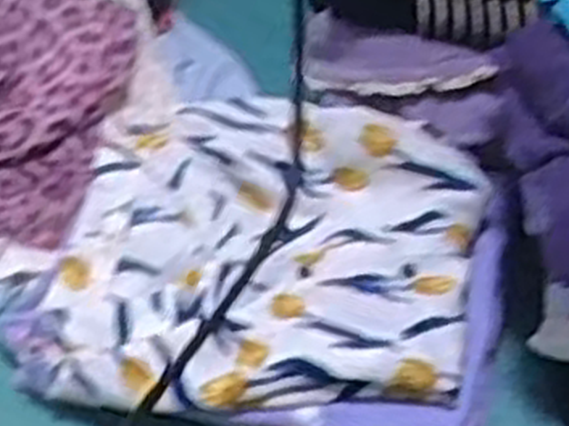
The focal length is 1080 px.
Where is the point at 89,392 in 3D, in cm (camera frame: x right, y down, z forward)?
(-13.4, 12.3, 73.8)

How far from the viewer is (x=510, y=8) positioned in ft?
2.681

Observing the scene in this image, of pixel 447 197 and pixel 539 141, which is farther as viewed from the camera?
pixel 447 197

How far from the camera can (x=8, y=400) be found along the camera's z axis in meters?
0.792

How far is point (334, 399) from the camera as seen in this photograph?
0.710m

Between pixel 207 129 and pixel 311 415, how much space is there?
245 millimetres

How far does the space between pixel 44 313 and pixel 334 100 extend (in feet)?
0.906

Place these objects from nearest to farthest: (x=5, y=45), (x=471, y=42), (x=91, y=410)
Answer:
(x=91, y=410), (x=471, y=42), (x=5, y=45)

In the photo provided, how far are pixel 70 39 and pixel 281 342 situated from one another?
37.9 cm

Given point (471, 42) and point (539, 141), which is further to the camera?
point (471, 42)

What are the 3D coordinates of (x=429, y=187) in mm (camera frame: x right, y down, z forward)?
(108, -19, 800)

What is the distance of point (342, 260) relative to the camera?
773 millimetres

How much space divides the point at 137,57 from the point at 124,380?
403 mm

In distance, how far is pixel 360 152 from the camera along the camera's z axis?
82.0cm

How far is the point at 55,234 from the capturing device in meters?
0.892

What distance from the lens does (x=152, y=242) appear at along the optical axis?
781mm

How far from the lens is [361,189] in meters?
0.817

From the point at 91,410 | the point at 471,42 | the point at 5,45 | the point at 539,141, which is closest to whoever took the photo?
the point at 539,141

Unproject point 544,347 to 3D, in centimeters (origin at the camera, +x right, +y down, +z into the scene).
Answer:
(17.7, 9.2, 72.9)

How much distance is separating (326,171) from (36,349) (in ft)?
0.823

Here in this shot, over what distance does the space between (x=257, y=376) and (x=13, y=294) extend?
0.800 feet

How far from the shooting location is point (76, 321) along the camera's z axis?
0.747 metres

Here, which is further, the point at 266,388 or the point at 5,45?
the point at 5,45
